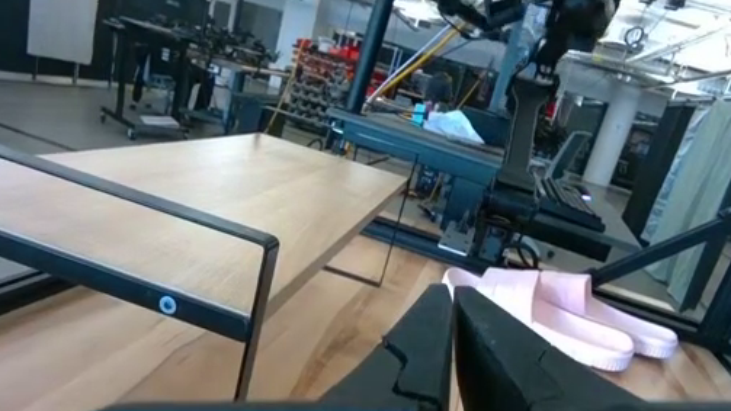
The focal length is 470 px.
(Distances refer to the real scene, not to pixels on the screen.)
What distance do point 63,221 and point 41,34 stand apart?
4.178 m

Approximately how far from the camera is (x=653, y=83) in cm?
351.2

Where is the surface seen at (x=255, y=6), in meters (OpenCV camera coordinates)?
(-0.813, -1.484, 3.645)

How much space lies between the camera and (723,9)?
3260mm

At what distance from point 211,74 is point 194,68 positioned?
0.457ft

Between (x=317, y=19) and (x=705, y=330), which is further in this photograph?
(x=317, y=19)

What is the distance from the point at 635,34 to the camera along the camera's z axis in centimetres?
346.3

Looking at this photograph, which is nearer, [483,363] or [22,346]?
[483,363]

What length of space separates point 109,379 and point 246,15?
377.5cm

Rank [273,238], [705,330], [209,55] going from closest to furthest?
[273,238], [705,330], [209,55]

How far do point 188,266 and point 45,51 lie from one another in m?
4.224

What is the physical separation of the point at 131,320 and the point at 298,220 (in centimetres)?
14.5

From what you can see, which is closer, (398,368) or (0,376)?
(398,368)

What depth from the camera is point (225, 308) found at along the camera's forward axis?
0.203m

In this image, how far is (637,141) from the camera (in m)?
3.225

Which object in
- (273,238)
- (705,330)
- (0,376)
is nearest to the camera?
(273,238)

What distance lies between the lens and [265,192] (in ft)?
1.485

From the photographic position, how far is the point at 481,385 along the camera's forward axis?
7.6 cm

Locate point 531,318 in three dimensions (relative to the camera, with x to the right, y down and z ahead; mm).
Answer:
(181, 124, 495)

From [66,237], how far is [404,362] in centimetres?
21.9

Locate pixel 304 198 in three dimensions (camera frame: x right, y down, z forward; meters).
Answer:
(-0.057, -0.006, 0.460)

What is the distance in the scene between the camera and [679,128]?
2.710 metres

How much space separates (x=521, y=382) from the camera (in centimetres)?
6.0
